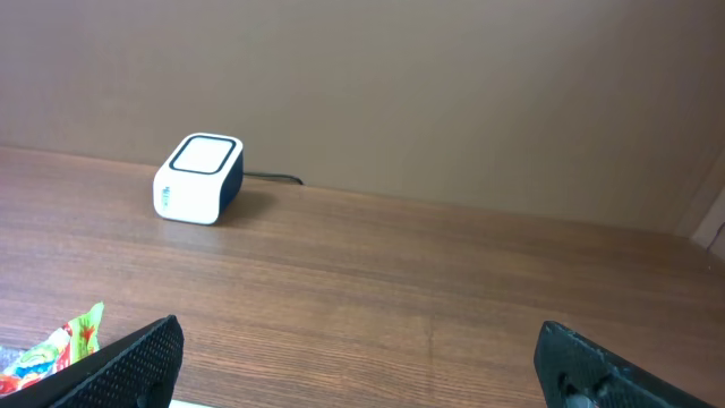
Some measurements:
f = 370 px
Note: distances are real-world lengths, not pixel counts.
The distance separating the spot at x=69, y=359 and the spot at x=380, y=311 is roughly 25 centimeters.
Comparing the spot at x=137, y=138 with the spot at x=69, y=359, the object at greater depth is the spot at x=137, y=138.
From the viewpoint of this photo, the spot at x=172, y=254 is 42 centimeters away.
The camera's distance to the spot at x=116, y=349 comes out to 7 centimeters.
